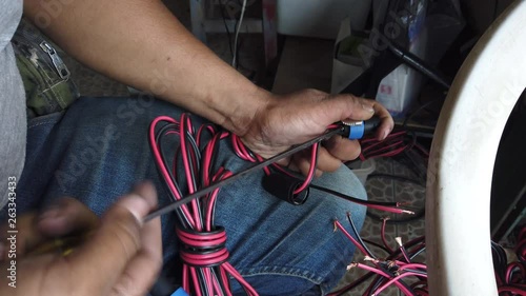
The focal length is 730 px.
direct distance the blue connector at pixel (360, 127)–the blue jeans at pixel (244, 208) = 154 mm.
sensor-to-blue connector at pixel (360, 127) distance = 780 mm.
